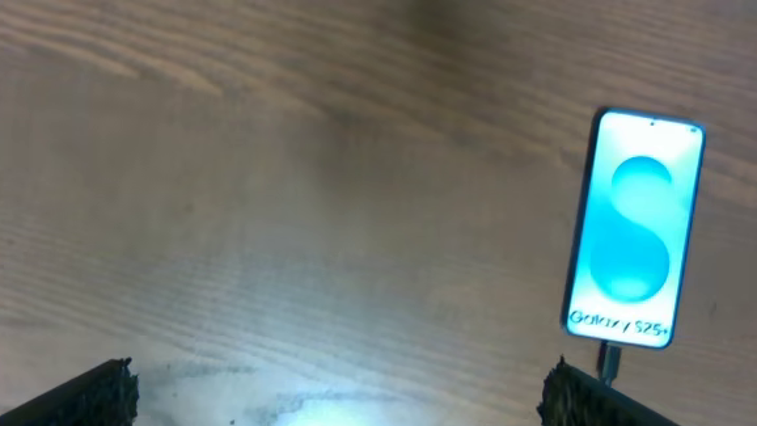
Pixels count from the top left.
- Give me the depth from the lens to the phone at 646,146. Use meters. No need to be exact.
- 0.29 m
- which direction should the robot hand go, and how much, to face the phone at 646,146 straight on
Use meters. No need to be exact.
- right 0.21 m, then up 0.00 m
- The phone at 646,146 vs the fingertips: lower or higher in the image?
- higher
